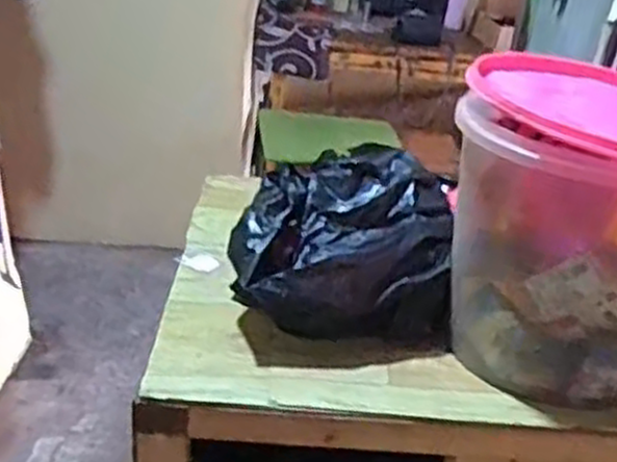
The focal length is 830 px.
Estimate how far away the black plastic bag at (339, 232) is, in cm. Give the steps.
Endpoints: (227, 246), (451, 246)
Real size: about 22.4 cm
Size in pixels = 451 - 227 = 224 px
Distance from the camera = focal length * real size / size in pixels = 830 * 22.4 / 224 = 83.0 cm
